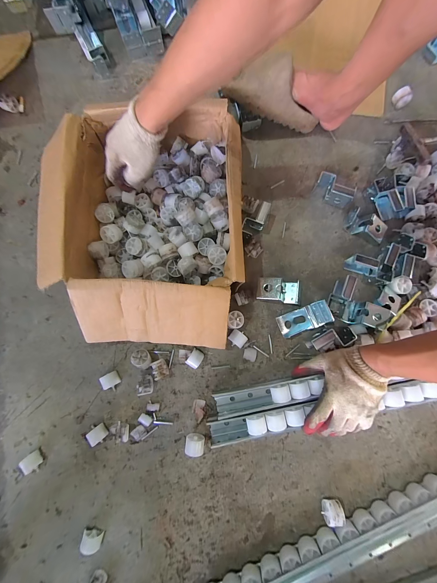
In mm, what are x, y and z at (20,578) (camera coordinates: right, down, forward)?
(-346, 502, 395)

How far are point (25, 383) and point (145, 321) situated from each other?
11.72 inches

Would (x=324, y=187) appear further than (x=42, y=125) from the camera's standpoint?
No

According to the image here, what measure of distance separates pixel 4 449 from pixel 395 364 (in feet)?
2.315

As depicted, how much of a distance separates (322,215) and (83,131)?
0.510 meters

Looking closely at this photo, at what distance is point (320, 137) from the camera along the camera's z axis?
0.543 metres

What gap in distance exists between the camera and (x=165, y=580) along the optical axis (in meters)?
0.392

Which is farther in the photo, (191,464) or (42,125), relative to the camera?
(42,125)

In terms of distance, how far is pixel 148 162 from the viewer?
0.377 m

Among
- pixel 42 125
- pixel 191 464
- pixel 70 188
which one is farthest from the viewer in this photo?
pixel 42 125

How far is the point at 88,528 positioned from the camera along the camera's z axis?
1.326ft

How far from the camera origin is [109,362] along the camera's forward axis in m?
0.460

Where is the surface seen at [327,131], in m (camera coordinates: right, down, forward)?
(0.259, -0.382, 0.539)

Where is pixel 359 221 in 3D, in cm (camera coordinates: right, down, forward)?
(30.7, -15.2, 49.2)

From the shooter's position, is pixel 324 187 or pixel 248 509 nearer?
pixel 248 509

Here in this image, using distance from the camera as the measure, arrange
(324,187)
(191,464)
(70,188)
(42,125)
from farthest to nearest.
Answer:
(42,125), (324,187), (191,464), (70,188)

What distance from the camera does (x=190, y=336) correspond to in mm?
422

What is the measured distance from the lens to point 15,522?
41.2 cm

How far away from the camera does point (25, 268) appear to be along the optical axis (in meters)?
0.503

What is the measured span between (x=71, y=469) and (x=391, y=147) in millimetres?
961

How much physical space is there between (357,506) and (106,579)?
0.463 meters

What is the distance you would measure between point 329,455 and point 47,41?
1.228 metres

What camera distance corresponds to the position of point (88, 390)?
1.490 feet
